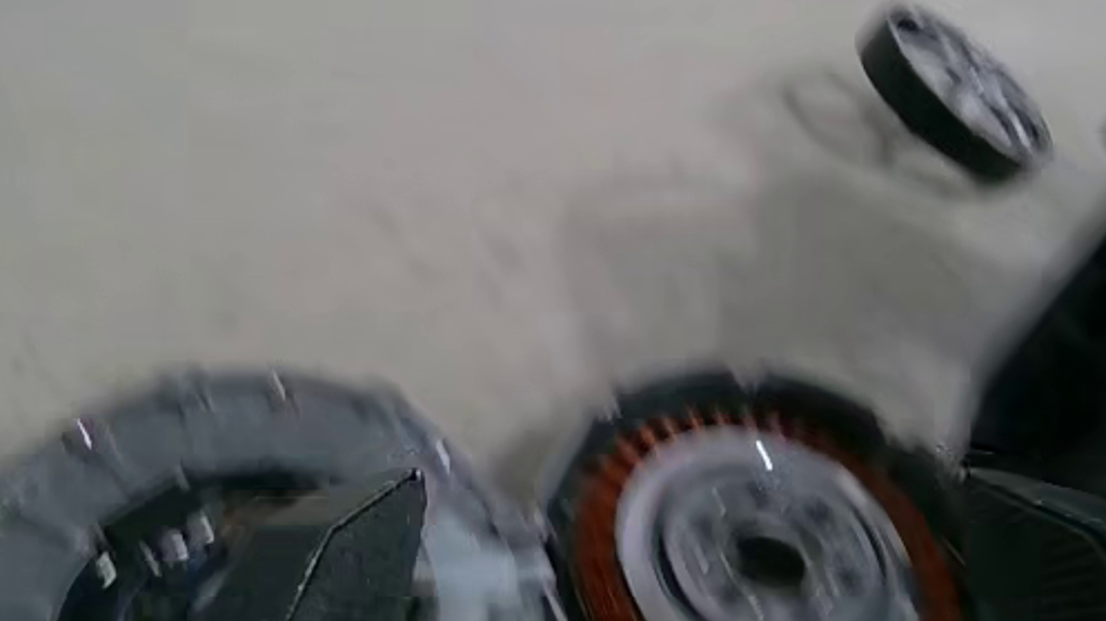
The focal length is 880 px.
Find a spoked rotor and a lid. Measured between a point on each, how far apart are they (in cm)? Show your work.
Spoked rotor: pixel (953, 87), depth ≈ 23.3 cm
Lid: pixel (125, 575), depth ≈ 9.3 cm
Difference in the image plane ≈ 17.8 cm
Depth difference = 23.3 - 9.3 = 14.0 cm
Distance = sqrt(difference in the image plane^2 + depth difference^2) = sqrt(17.8^2 + 14.0^2) = 22.6 cm
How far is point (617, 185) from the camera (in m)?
0.216
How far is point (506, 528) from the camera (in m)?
0.107
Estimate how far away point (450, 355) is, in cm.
16.8
